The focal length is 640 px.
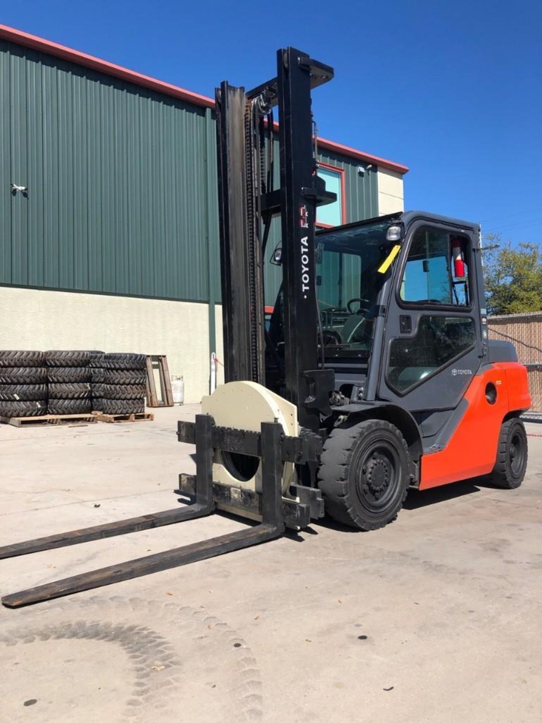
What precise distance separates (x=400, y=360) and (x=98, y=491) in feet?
12.0

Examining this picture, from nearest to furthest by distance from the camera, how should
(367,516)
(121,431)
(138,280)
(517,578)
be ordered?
1. (517,578)
2. (367,516)
3. (121,431)
4. (138,280)

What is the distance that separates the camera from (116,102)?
17.5 m

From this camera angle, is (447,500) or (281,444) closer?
(281,444)

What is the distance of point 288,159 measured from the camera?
547 cm

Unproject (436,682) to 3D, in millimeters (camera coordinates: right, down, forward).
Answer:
(778, 1510, 3023)

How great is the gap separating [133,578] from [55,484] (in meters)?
3.59

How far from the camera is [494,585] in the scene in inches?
168

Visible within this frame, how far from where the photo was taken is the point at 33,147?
628 inches

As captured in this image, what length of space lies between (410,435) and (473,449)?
106 centimetres

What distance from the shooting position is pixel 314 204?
18.5 feet

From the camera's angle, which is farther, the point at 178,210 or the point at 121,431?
the point at 178,210

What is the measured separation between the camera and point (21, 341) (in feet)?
51.8

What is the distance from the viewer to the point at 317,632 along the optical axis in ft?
11.7

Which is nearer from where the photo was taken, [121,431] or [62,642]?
[62,642]

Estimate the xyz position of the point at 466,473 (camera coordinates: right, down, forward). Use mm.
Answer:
(1994, 1144, 6555)

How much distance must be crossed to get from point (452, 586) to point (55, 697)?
257cm

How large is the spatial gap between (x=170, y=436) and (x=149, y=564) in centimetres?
778

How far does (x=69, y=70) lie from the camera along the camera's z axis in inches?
650

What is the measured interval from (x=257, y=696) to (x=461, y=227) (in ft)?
17.1

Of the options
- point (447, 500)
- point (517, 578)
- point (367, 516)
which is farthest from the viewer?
point (447, 500)

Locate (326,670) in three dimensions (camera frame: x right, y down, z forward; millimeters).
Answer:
(273, 1508, 3137)

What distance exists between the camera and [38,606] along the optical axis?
3.90 metres
